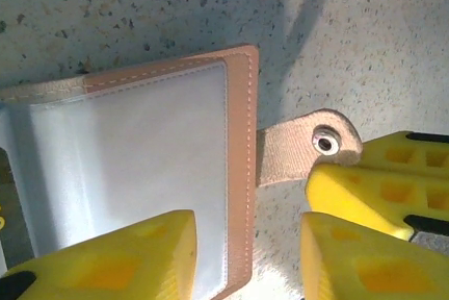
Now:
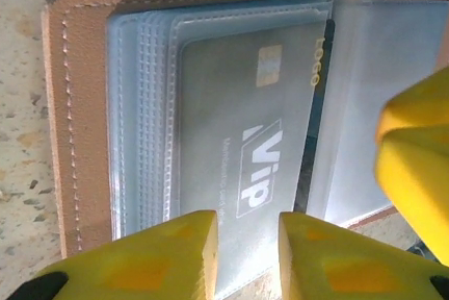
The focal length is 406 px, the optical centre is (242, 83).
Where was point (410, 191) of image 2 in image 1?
moved
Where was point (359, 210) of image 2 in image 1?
out of view
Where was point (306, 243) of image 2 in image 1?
on the gripper
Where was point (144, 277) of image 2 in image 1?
on the gripper
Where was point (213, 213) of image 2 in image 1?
on the gripper
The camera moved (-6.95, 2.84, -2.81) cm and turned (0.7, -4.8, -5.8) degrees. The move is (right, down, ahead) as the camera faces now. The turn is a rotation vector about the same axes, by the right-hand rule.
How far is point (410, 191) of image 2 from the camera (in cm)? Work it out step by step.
Match in image 1: it moved, so can't triangulate
Depth by eye: about 9.6 cm
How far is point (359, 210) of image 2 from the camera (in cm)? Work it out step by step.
Match in image 1: out of view, so can't triangulate
Depth by eye: about 17.0 cm
